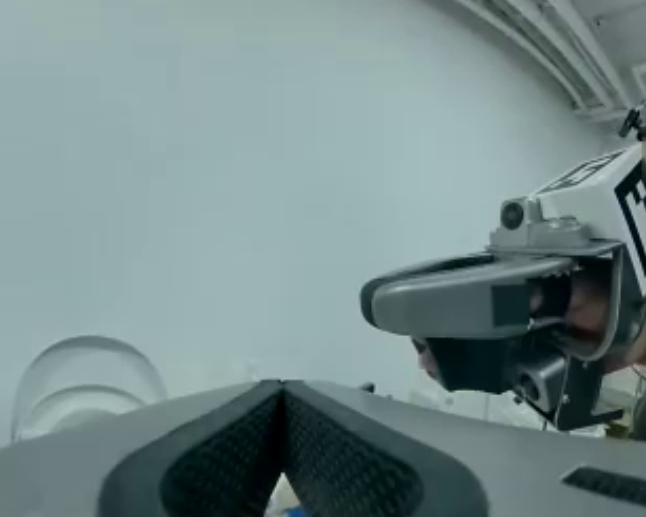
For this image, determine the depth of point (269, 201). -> 97.5 cm.
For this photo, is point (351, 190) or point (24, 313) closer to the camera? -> Point (24, 313).
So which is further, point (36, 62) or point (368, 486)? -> Point (36, 62).
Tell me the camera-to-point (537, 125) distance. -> 189.3 cm.
